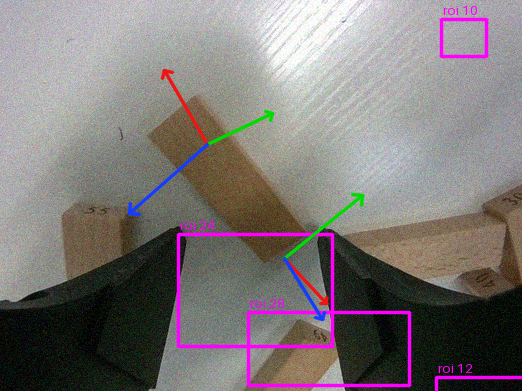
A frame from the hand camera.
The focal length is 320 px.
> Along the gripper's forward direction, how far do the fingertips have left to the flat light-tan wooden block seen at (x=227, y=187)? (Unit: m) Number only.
0.008
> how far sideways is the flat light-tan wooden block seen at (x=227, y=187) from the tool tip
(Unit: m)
0.009 to the left
